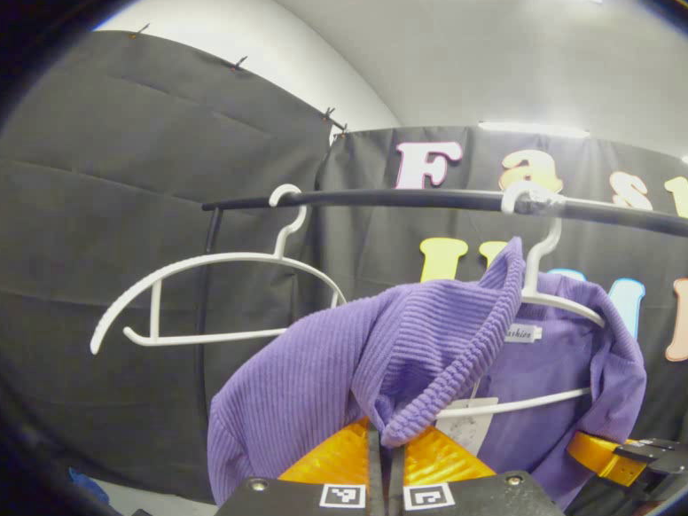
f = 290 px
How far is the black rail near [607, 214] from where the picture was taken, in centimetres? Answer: It's about 14.5 centimetres away.
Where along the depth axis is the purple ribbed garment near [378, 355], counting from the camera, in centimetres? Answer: 12.9 centimetres from the camera.
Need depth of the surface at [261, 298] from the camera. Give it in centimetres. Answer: 105.8 centimetres.
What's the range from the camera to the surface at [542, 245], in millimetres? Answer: 182 millimetres from the camera.
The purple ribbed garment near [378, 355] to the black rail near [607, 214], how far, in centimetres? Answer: That's roughly 21.0 centimetres.
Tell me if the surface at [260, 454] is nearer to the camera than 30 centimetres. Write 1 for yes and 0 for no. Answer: 1
